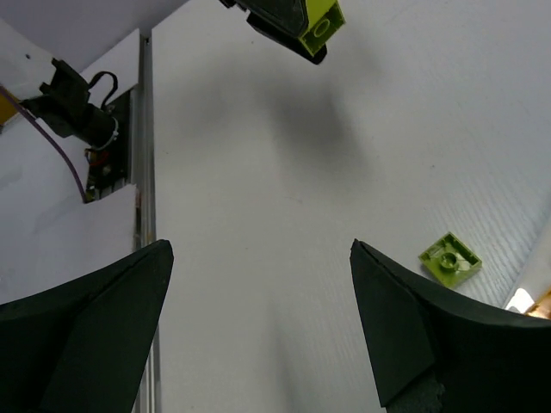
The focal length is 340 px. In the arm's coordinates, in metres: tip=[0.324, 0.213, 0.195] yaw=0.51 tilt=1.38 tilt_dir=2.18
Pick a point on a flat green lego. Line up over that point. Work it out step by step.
Flat green lego: pixel (449, 261)
Spot straight below the gripper: (359, 314)
Offset right in the image ≈ 0.078 m
Offset up in the image ≈ 0.032 m
Image right, in the arm's axes = (cos(yaw), sin(yaw)) = (cos(0.51), sin(0.51)) = (0.873, 0.488)
Image up, in the arm's axes = (-sin(yaw), cos(yaw)) = (-0.488, 0.873)
Move = offset right * image right + offset up * image up = 0.078 * (0.873, 0.488) + 0.032 * (-0.488, 0.873) = (0.052, 0.066) m
Goal = tip + move = (0.324, 0.213) + (0.052, 0.066) = (0.376, 0.279) m
Distance to move = sqrt(0.052^2 + 0.066^2) = 0.084 m
Lined up before moving (within 0.02 m)? 0.084 >= 0.02, so no
